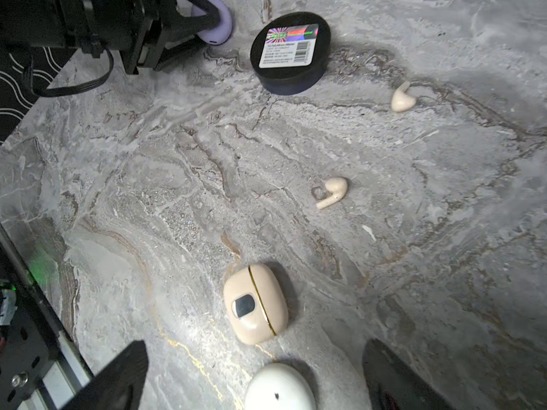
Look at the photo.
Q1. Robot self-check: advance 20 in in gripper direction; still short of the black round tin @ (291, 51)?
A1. nope

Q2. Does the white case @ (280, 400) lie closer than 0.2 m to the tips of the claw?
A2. yep

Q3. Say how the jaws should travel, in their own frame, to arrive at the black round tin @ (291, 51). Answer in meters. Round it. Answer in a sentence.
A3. In the end effector's own frame, reaching the black round tin @ (291, 51) takes a move of 0.03 m to the right, 0.11 m up and 0.23 m forward.

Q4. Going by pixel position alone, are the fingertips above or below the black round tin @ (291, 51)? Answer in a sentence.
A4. The fingertips appear below the black round tin @ (291, 51) in the 2D image.

